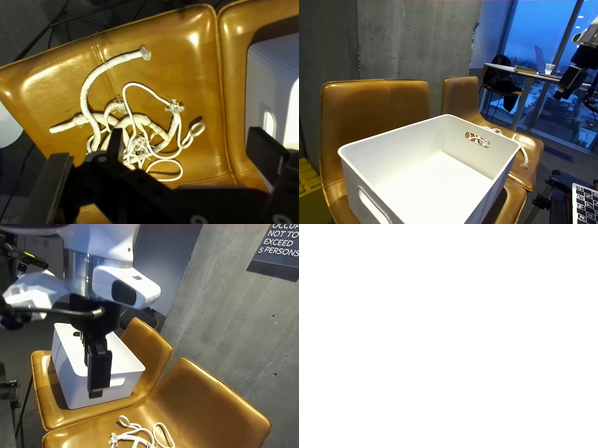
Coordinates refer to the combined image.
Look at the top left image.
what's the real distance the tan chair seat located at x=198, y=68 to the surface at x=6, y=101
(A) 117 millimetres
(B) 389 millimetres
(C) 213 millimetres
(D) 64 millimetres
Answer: (B) 389 millimetres
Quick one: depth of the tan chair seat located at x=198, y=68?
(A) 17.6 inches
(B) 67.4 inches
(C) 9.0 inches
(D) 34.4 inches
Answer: (A) 17.6 inches
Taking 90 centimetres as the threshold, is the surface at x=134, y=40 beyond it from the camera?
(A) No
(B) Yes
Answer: (A) No
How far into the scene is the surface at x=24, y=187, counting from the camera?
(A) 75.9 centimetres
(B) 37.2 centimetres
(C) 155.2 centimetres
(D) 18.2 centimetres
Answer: (C) 155.2 centimetres
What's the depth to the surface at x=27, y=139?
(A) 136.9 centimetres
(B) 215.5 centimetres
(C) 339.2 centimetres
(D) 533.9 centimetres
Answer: (A) 136.9 centimetres
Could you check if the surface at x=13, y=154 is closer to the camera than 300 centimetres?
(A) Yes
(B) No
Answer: (A) Yes
